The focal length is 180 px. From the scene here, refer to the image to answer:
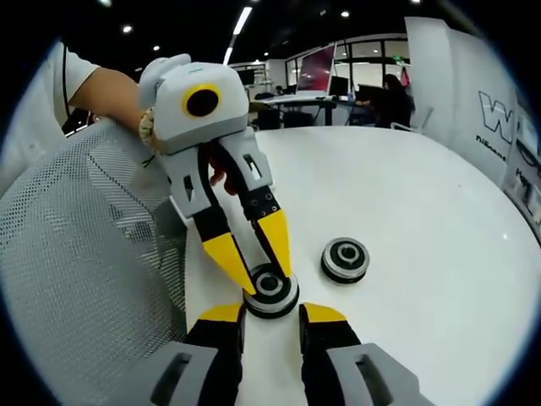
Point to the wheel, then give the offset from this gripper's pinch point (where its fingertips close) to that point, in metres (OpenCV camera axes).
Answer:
(270,292), offset (-0.005, -0.008, -0.008)

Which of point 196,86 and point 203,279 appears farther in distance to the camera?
point 203,279

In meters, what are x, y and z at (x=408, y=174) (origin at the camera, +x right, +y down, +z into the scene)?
(0.283, -0.085, 0.286)

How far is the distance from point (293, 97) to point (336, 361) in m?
0.685

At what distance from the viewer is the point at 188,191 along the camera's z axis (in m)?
0.125

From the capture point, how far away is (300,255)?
0.165m

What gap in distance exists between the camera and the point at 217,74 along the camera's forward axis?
0.088m

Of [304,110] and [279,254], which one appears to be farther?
[304,110]

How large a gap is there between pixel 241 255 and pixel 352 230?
12.8 cm

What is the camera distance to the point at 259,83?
9.867ft

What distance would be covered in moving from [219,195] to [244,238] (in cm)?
9.8

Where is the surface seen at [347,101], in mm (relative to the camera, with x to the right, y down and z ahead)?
(876, -1342, 1665)

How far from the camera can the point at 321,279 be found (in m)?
0.142

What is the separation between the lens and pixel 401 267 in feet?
0.455

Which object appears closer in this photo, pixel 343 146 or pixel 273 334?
pixel 273 334

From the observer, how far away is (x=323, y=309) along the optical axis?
92 mm

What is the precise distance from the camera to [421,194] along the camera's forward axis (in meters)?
0.229

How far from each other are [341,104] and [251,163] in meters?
2.057
